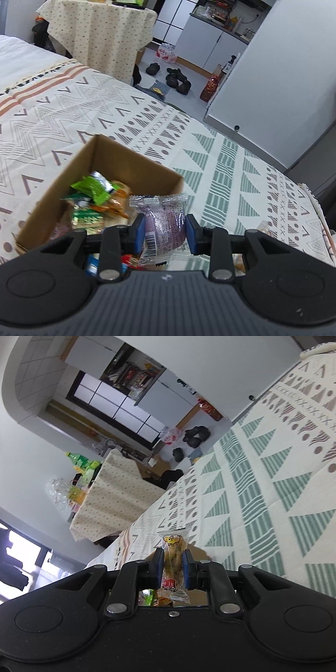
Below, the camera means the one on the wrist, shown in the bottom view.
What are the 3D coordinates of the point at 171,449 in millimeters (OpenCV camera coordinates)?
(39, -701, 2424)

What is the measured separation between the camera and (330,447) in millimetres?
212

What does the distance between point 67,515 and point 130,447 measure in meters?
1.883

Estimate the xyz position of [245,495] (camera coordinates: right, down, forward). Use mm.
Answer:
(150, -17, 353)

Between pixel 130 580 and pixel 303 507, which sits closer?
pixel 130 580

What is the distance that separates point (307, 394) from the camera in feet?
0.929

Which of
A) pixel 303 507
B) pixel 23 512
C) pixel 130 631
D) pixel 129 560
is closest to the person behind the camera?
pixel 130 631

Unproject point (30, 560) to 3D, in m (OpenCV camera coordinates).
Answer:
(-2.050, 0.821, 2.251)

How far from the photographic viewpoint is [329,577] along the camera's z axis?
0.488 feet

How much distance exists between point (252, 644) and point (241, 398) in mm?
1560

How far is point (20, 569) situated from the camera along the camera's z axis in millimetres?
2029

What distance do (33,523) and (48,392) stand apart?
91.08 inches

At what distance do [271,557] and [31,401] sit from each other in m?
3.189

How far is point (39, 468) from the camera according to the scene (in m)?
1.632

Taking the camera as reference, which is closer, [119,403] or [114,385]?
[114,385]

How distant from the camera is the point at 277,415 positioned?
1.166 feet

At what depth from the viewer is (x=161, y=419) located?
2507mm

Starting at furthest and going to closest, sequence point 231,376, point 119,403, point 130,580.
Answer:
point 119,403
point 231,376
point 130,580

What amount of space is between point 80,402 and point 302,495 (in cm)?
350.0

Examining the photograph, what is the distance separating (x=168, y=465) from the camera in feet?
7.047

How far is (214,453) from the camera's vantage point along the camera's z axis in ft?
1.749

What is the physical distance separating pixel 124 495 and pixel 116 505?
7.3cm

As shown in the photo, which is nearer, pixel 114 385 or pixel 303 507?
pixel 303 507
